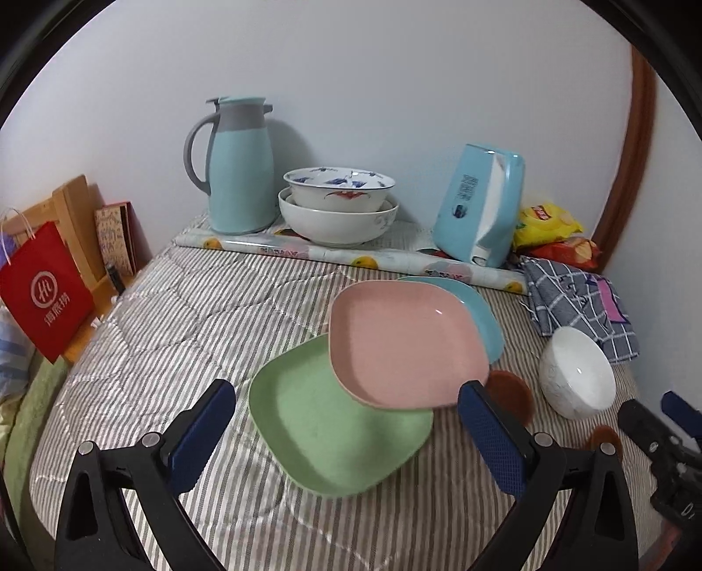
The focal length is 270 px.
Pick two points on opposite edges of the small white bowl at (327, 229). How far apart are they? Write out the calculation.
True size ≈ 16.4 cm
Opposite edges: (282, 214), (391, 223)
Size in pixels = sqrt((391 - 282)^2 + (223 - 214)^2) = 109 px
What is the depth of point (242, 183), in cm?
38.7
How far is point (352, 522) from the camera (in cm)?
16.3
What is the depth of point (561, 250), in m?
0.39
